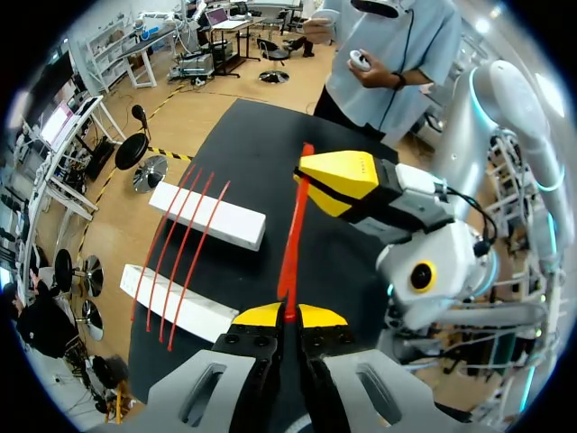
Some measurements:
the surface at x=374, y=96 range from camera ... 499 mm.
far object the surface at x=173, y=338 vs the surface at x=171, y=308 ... The surface at x=173, y=338.
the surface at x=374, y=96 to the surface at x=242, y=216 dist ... 578 mm.
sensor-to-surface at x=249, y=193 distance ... 511 mm.
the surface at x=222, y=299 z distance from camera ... 418 mm.
